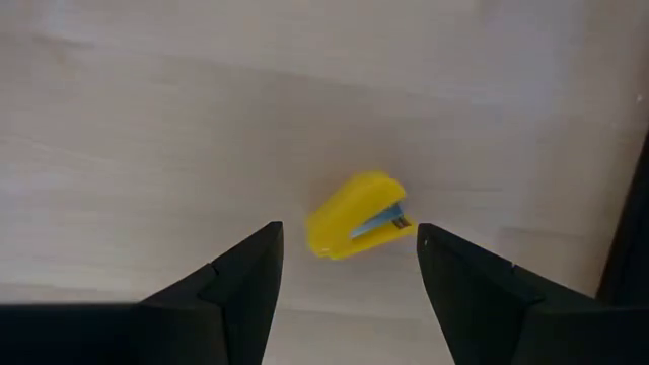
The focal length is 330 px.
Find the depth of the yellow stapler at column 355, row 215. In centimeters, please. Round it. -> 12 cm.
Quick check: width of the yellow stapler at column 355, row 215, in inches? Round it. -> 1 in.
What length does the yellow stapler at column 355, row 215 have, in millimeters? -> 38 mm.
